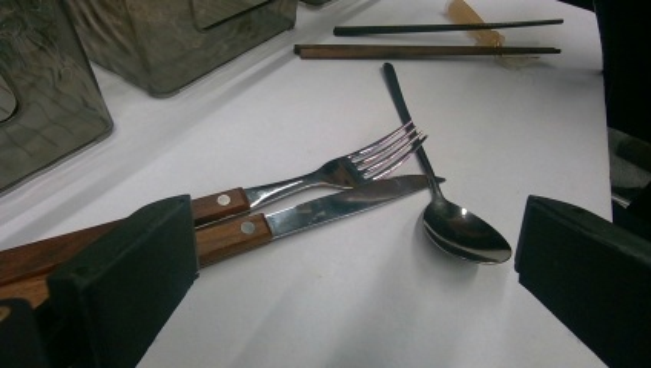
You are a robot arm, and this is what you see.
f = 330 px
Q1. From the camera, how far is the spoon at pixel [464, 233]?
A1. Approx. 15.7 cm

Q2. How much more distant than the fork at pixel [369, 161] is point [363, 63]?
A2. Approx. 7.3 cm

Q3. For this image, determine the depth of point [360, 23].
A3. Approx. 31.7 cm

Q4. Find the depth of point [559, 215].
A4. Approx. 7.3 cm

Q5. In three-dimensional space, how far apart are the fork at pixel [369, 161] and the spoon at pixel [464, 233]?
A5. Approx. 6.8 cm

